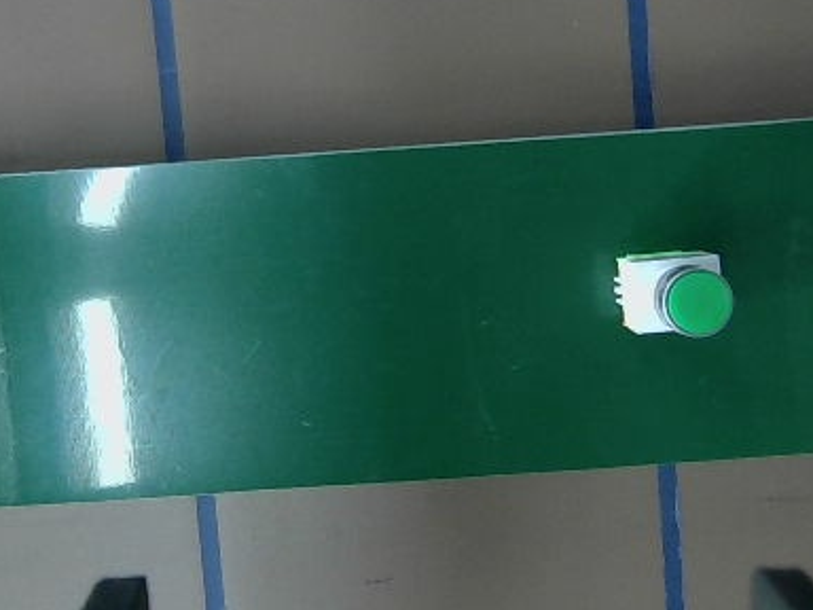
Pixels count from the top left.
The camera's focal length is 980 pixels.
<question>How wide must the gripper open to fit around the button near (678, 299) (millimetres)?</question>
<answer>about 26 mm</answer>
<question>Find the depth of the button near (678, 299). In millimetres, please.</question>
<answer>about 378 mm</answer>
